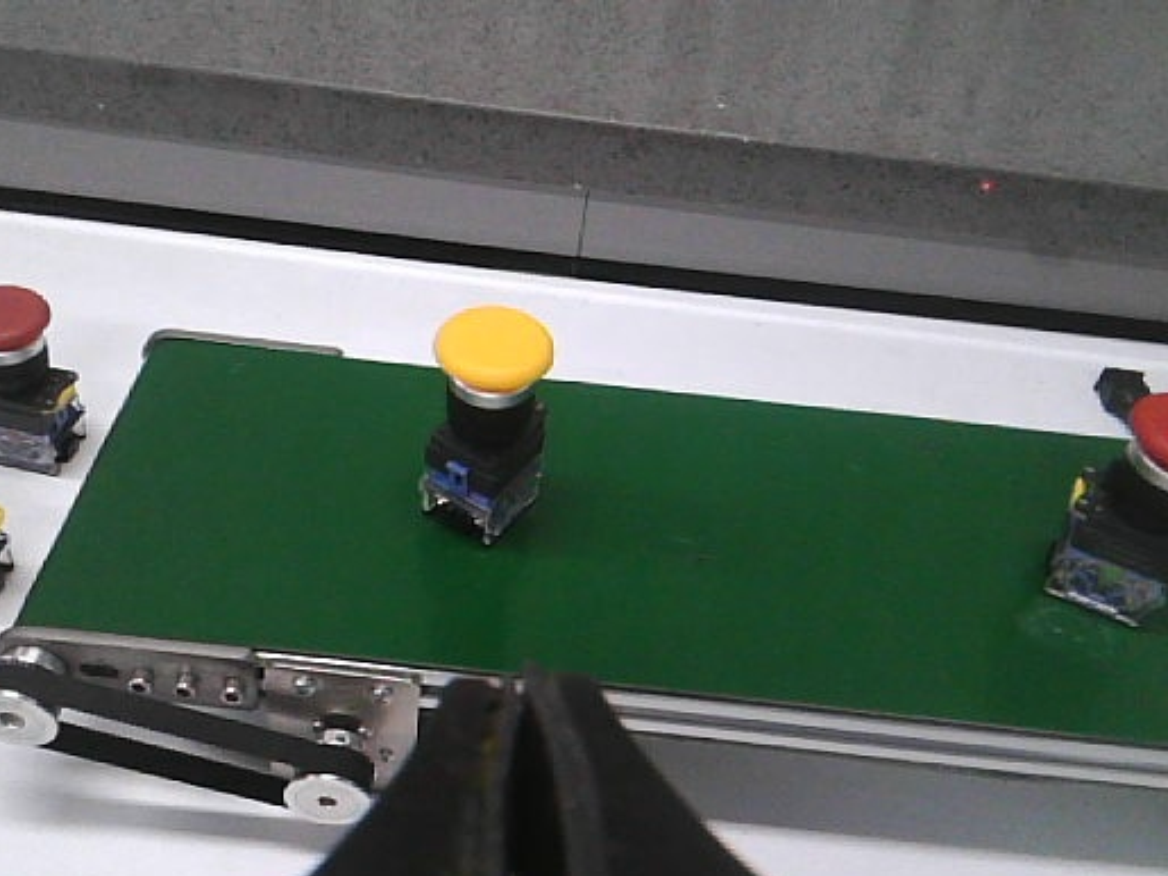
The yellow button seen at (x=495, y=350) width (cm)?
3.5 centimetres
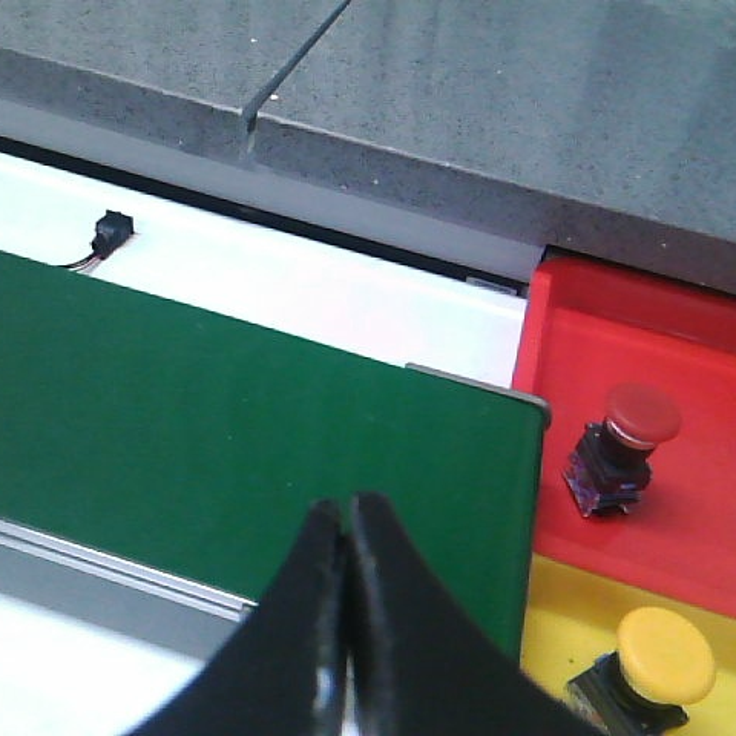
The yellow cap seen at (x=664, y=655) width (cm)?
3.7 centimetres
